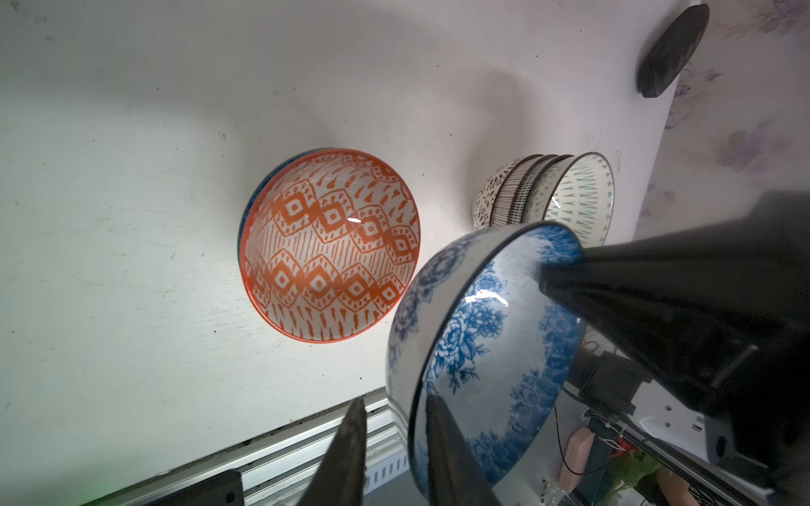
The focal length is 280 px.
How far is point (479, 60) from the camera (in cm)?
27.9
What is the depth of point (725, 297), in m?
0.101
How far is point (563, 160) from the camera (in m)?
0.240
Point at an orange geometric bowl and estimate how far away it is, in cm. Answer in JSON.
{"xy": [330, 227], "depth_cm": 22.3}
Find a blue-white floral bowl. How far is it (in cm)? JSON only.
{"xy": [482, 340], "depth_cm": 17.2}
